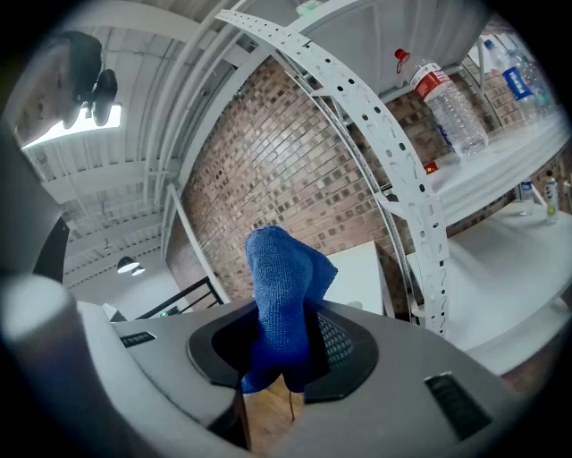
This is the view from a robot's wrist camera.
<question>Which is farther from the spot the photo was taken from, the spot at pixel (283, 199) or the blue cloth @ (281, 287)? Return JSON.</question>
<answer>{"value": "spot at pixel (283, 199)"}</answer>
<question>Which is nearest the camera out of the spot at pixel (228, 220) and the spot at pixel (241, 140)? Return JSON.</question>
<answer>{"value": "spot at pixel (241, 140)"}</answer>
<question>What distance is there between the blue cloth @ (281, 287) and the spot at pixel (228, 220)? In cm, please. Return JSON.</question>
<answer>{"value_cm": 150}</answer>
<question>i need the depth for the spot at pixel (164, 219)
In cm, please. Return JSON.</question>
<answer>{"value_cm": 260}</answer>
<question>Depth ordering question: the spot at pixel (341, 117) in front of the spot at pixel (399, 230) relative to the camera? Return JSON.</question>
<answer>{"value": true}</answer>
<question>Depth reading at the spot at pixel (380, 216)? In cm, please. Return JSON.</question>
<answer>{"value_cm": 69}</answer>
